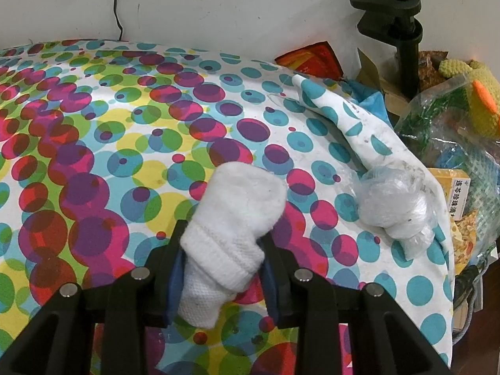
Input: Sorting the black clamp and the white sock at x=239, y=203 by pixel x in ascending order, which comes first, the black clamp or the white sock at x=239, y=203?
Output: the white sock
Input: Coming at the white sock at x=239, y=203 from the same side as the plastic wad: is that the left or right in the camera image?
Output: right
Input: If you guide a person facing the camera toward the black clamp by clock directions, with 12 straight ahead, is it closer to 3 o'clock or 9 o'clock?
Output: 9 o'clock
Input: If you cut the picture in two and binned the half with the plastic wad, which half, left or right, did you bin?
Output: right
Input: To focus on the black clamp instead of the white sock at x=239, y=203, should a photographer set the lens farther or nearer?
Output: farther
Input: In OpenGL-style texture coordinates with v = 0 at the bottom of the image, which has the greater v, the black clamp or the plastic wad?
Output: the black clamp
